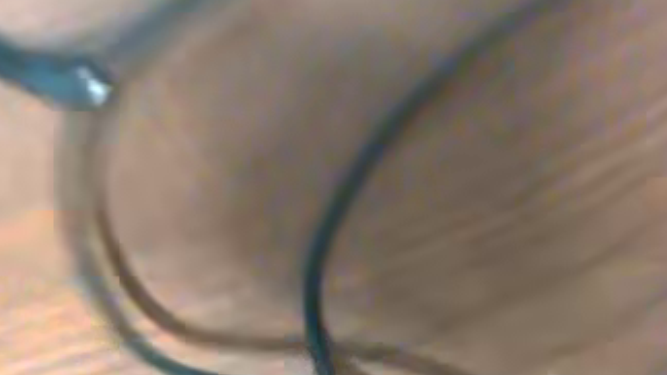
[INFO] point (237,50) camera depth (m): 0.22
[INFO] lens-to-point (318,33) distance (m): 0.21
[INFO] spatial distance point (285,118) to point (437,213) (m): 0.05
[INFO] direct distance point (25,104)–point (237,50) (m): 0.08
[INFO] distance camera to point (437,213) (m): 0.19
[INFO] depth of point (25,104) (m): 0.22
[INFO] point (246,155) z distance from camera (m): 0.21
